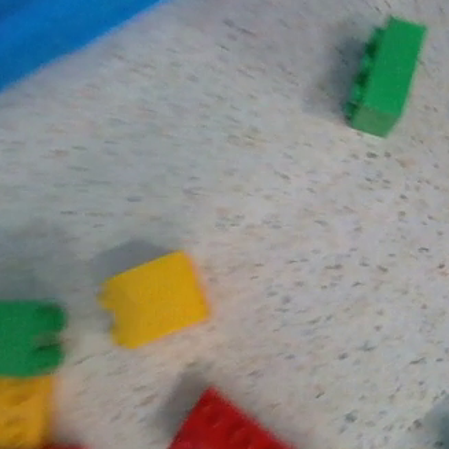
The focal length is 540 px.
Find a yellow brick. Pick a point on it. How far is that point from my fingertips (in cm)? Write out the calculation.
Where the fingertips would meet: pixel (210, 368), depth ≈ 9.3 cm
Yellow brick: pixel (157, 298), depth ≈ 22.8 cm
Ahead = object depth - fingertip depth = 22.8 - 9.3 = 13.5 cm
Right of the fingertips ≈ -2.1 cm
Down from the fingertips ≈ 2.0 cm
Distance = √(ahead² + right² + down²) = √(13.5² + (-2.1)² + 2.0²) = 13.8 cm
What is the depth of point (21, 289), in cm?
26.6
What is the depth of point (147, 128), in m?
0.28
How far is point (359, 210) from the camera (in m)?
0.26
